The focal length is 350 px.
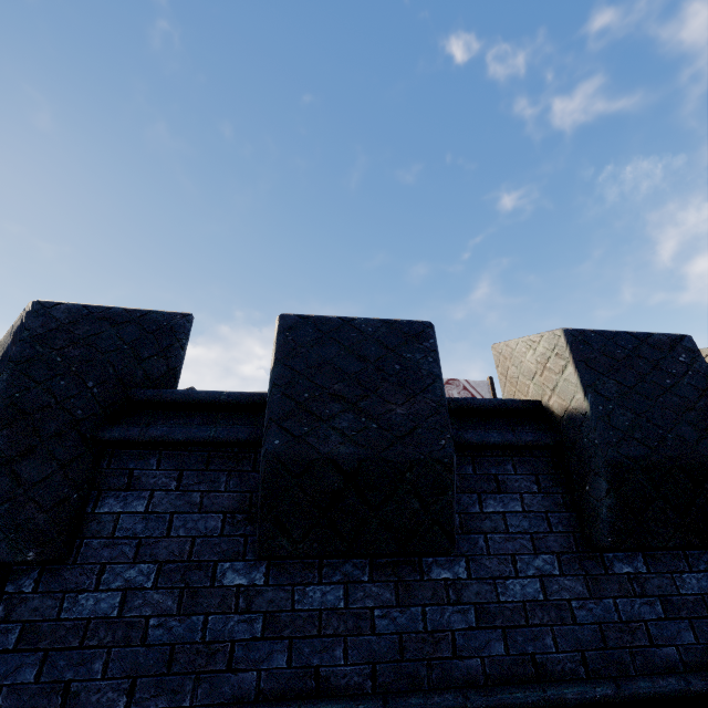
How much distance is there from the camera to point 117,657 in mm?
2209

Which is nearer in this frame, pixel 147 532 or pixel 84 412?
pixel 147 532

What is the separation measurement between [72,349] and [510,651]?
3948 mm

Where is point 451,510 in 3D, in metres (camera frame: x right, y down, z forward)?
(0.69, 1.10, 2.50)

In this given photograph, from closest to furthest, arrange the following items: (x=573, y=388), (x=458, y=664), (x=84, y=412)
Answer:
1. (x=458, y=664)
2. (x=84, y=412)
3. (x=573, y=388)

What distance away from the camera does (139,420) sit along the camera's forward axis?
2904 mm

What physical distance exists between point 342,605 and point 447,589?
777mm

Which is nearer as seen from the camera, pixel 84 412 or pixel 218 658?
pixel 218 658

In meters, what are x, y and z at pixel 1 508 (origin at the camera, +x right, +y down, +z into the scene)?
(-2.22, 0.97, 2.23)

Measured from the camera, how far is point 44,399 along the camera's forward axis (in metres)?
2.57

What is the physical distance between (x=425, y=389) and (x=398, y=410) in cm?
29

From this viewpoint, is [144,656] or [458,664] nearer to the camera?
[144,656]

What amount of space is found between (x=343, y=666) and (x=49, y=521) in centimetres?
219

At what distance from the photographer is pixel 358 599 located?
2.50 m

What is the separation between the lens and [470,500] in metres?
2.91

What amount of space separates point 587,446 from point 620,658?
1461 millimetres

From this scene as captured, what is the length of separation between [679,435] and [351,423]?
2650mm

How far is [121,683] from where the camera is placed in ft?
7.07

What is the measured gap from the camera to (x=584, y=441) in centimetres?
290

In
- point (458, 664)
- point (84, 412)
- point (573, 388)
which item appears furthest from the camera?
point (573, 388)

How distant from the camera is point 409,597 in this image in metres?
2.54

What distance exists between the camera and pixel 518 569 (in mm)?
2713

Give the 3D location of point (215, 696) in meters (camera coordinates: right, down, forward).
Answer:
(-0.85, 2.11, 2.18)
